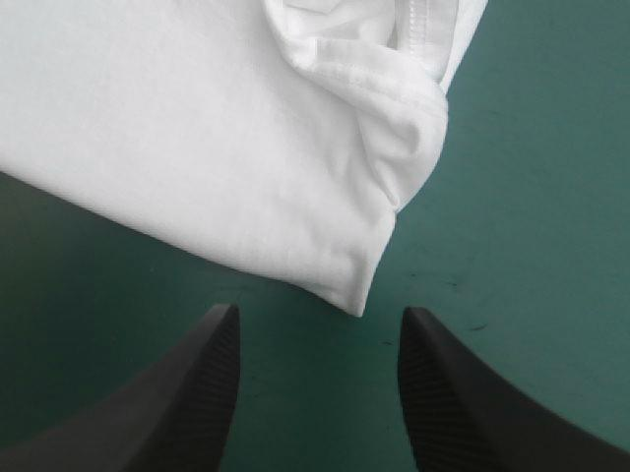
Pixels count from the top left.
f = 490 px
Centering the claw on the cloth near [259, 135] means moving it 2.8 centimetres left and 2.5 centimetres up.
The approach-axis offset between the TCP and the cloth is 13.2 centimetres.
